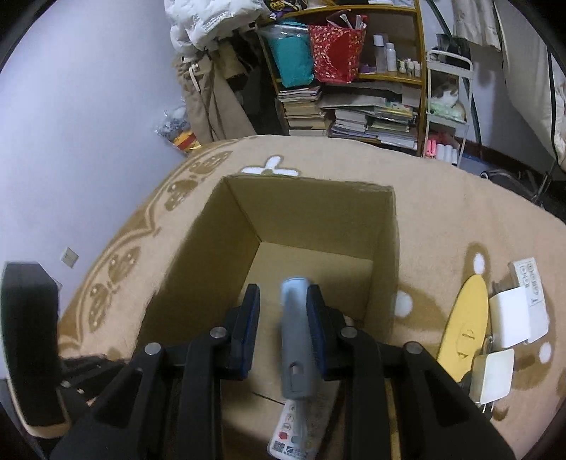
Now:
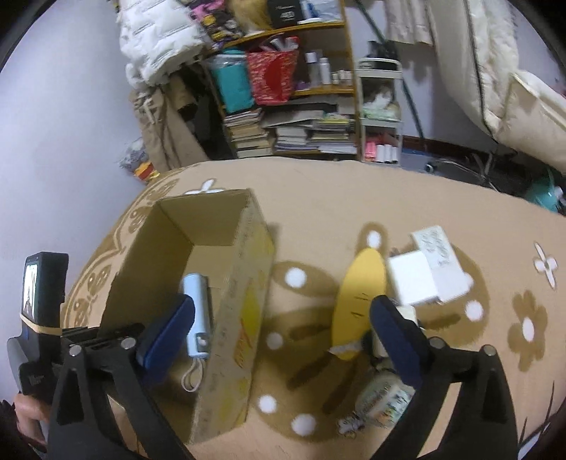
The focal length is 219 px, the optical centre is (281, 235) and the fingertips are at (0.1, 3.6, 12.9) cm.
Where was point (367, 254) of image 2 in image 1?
[474, 280]
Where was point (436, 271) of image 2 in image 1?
[530, 310]
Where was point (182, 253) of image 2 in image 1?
[246, 250]
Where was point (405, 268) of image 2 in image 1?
[511, 305]
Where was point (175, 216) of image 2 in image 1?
[245, 200]
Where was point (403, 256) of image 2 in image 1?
[510, 289]
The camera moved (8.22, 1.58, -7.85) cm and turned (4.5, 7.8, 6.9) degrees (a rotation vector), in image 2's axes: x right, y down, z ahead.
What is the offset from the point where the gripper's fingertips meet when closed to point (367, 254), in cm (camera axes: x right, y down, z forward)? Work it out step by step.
Same point in image 1: (474, 280)
Lens distortion: too large to triangulate
Estimated depth: about 27.0 cm
Right of the camera: about 11.3 cm
Down from the camera: about 2.5 cm
From the fingertips = (right, down, depth) - fingertips = (11.3, 2.5, 27.0) - (0.1, 3.6, 12.9) = (11.2, -1.1, 14.1) cm
Would closing now pinch that exact spot? no
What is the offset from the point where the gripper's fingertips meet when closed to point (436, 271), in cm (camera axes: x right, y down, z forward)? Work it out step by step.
Same point in image 1: (530, 310)
Lens distortion: too large to triangulate
Estimated depth: about 21.8 cm
Right of the camera: about 19.2 cm
Down from the camera: about 4.5 cm
From the fingertips = (right, down, depth) - fingertips = (19.2, 4.5, 21.8) - (0.1, 3.6, 12.9) = (19.1, 0.9, 8.9) cm
Would closing now pinch that exact spot? no
